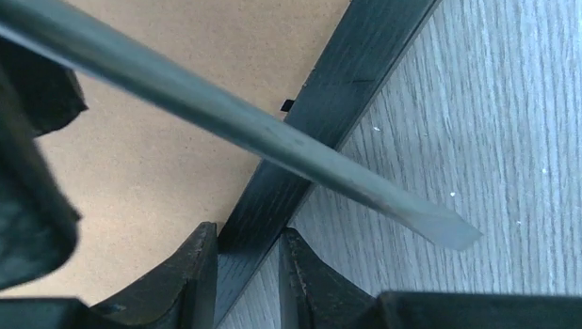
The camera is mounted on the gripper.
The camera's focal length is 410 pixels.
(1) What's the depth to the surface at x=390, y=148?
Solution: About 14.0 centimeters
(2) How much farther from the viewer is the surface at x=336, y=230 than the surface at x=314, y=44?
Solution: About 2.4 centimeters
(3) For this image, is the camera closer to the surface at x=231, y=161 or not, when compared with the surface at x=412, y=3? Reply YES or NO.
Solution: NO
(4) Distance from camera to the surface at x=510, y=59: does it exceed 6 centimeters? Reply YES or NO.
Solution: YES
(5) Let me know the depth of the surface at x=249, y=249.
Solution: About 14.8 centimeters
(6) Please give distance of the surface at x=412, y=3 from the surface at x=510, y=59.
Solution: About 3.3 centimeters
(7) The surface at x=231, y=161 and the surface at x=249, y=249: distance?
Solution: About 3.3 centimeters
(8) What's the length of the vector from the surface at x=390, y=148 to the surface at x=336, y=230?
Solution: About 3.8 centimeters
